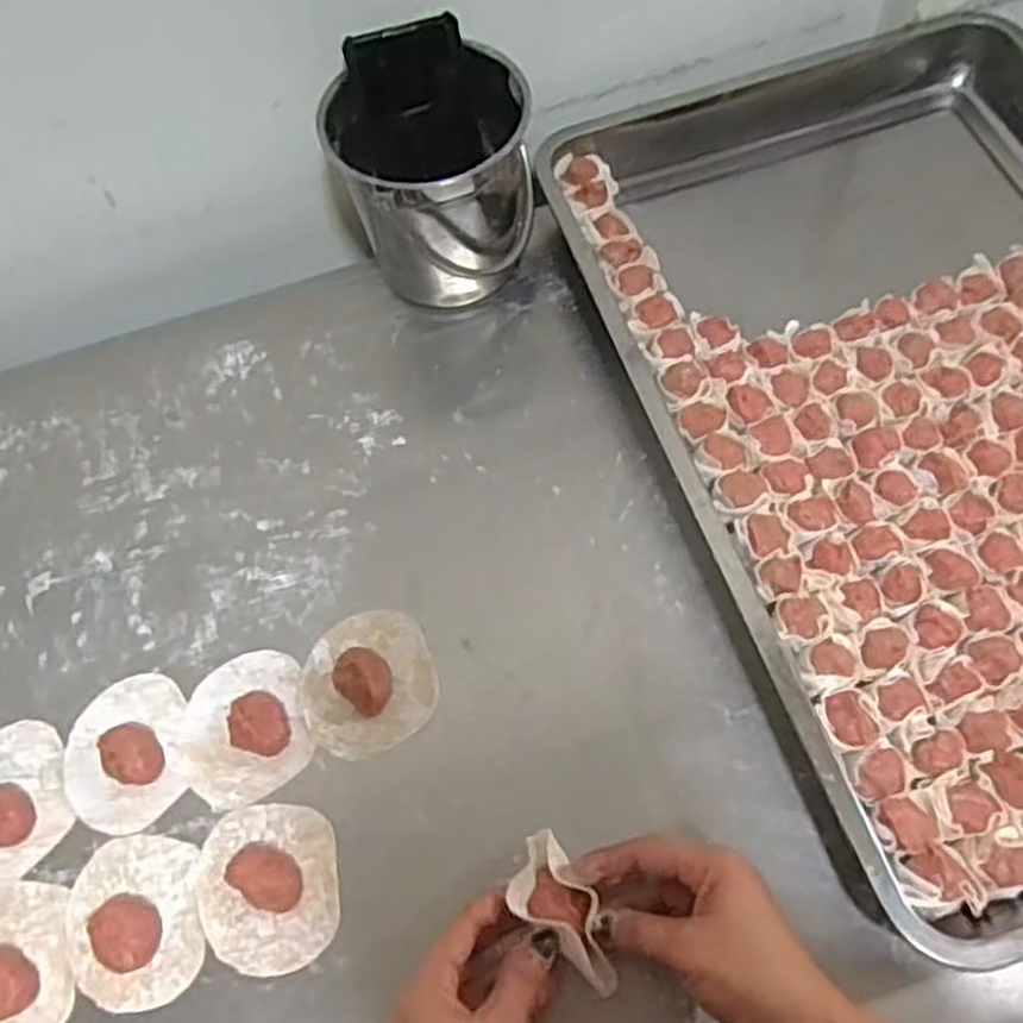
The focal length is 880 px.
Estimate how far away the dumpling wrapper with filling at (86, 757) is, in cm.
51.8
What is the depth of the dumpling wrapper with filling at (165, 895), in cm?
47.8
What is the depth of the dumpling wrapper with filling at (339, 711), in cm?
52.1
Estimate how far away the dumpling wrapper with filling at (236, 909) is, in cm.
47.6
